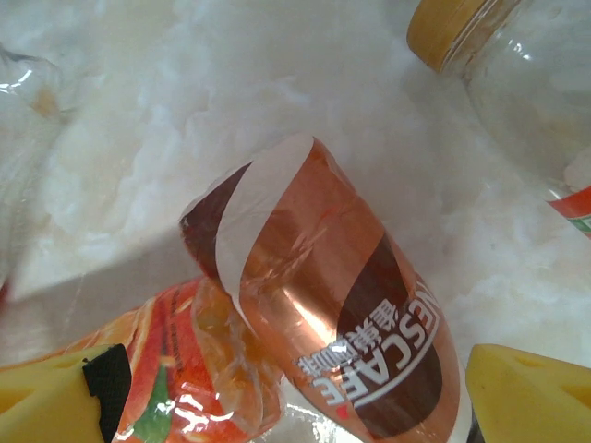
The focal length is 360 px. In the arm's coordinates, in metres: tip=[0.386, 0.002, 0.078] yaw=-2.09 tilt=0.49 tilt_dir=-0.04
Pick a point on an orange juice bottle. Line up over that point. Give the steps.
Orange juice bottle: at (167, 378)
Spot straight below the gripper: (305, 350)
Error right in the image ≈ -0.042 m
Error up in the image ≈ -0.011 m
Image right, in the arm's axes = (cos(yaw), sin(yaw)) = (cos(-2.09), sin(-2.09)) = (-0.496, -0.868)
Image up, in the arm's axes = (-sin(yaw), cos(yaw)) = (0.868, -0.496)
Move = error right * image right + error up * image up = -0.042 * (-0.496, -0.868) + (-0.011) * (0.868, -0.496) = (0.011, 0.042) m
Target = tip + move = (0.386, 0.002) + (0.011, 0.042) = (0.397, 0.044) m
Distance to move = sqrt(0.011^2 + 0.042^2) = 0.043 m
Lined up to begin with (within 0.02 m)? 0.043 >= 0.02, so no
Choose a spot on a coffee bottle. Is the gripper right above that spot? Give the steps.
Coffee bottle: at (342, 305)
Spot straight below the gripper: (305, 350)
Error right in the image ≈ 0.011 m
Error up in the image ≈ 0.013 m
Image right, in the arm's axes = (cos(yaw), sin(yaw)) = (cos(-2.09), sin(-2.09)) = (-0.496, -0.868)
Image up, in the arm's axes = (-sin(yaw), cos(yaw)) = (0.868, -0.496)
Move = error right * image right + error up * image up = 0.011 * (-0.496, -0.868) + 0.013 * (0.868, -0.496) = (0.006, -0.016) m
Target = tip + move = (0.386, 0.002) + (0.006, -0.016) = (0.392, -0.014) m
Distance to move = sqrt(0.006^2 + (-0.016)^2) = 0.017 m
Lined up (within 0.02 m)? 0.017 < 0.02, so yes
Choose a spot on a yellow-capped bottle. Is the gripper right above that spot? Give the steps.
Yellow-capped bottle: at (462, 38)
Spot straight below the gripper: (305, 350)
Error right in the image ≈ 0.045 m
Error up in the image ≈ 0.091 m
Image right, in the arm's axes = (cos(yaw), sin(yaw)) = (cos(-2.09), sin(-2.09)) = (-0.496, -0.868)
Image up, in the arm's axes = (-sin(yaw), cos(yaw)) = (0.868, -0.496)
Move = error right * image right + error up * image up = 0.045 * (-0.496, -0.868) + 0.091 * (0.868, -0.496) = (0.057, -0.084) m
Target = tip + move = (0.386, 0.002) + (0.057, -0.084) = (0.443, -0.082) m
Distance to move = sqrt(0.057^2 + (-0.084)^2) = 0.102 m
Lined up (within 0.02 m)? 0.102 >= 0.02, so no
